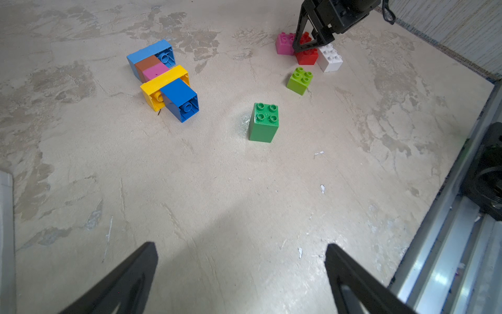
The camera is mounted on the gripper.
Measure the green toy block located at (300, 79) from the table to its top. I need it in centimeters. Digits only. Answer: 2.3
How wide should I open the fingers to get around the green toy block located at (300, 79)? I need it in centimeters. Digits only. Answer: 3.1
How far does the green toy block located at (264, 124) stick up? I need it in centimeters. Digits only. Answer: 4.0
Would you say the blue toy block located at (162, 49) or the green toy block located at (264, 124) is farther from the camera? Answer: blue toy block
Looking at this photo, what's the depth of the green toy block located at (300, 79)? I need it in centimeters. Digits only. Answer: 28.4
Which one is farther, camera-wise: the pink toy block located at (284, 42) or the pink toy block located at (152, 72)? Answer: pink toy block located at (284, 42)
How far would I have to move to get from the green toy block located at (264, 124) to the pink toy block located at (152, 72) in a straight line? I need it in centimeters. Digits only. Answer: 16.4
